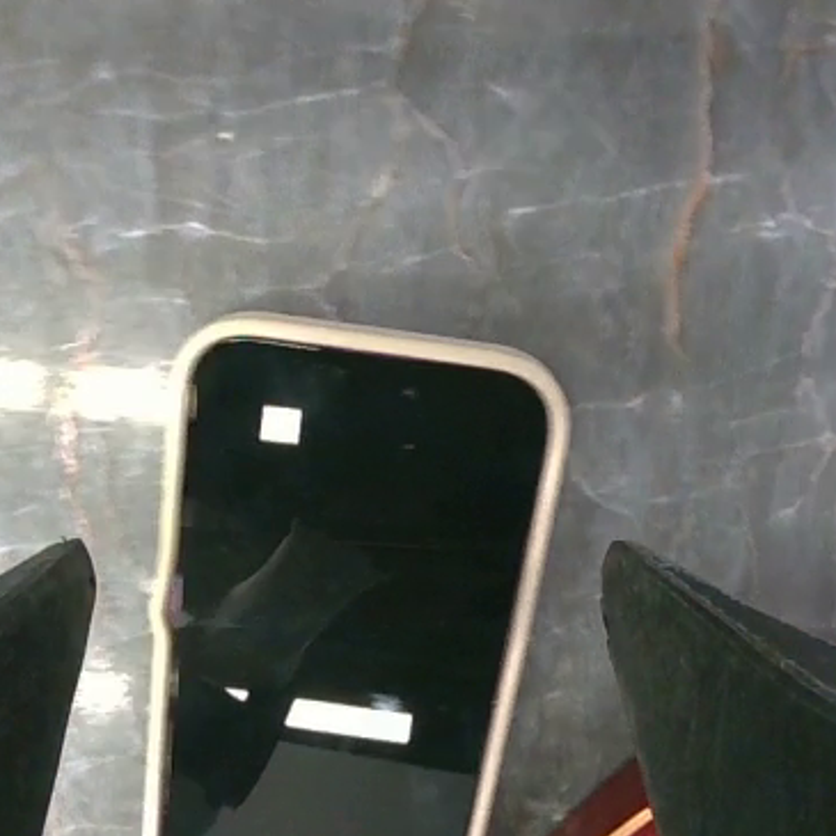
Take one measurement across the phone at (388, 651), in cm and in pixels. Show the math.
Actual span ≈ 7.7 cm
Edges: (151, 618), (518, 670)
Span in pixels = √((518 − 151)² + (670 − 618)²) = 371 px
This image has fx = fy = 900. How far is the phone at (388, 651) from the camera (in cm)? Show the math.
Depth = focal length × actual span ÷ span in pixels = 900 × 7.7 ÷ 371 = 18.7 cm
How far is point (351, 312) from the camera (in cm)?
17.5
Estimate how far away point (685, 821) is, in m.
0.12
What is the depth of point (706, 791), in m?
0.11
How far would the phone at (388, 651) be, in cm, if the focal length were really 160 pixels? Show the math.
Depth = focal length × actual span ÷ span in pixels = 160 × 7.7 ÷ 371 = 3.3 cm
